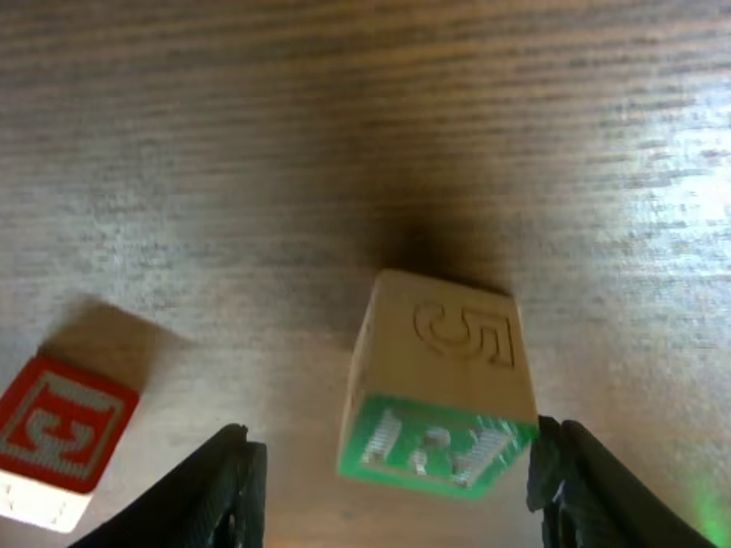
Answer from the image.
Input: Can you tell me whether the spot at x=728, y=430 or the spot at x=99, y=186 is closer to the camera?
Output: spot at x=99, y=186
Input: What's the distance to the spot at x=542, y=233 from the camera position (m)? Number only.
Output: 0.092
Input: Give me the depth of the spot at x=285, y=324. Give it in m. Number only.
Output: 0.116
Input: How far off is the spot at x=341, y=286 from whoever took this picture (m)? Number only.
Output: 0.106
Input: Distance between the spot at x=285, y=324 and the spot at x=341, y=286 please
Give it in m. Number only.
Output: 0.019
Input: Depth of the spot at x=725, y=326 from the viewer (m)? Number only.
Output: 0.103
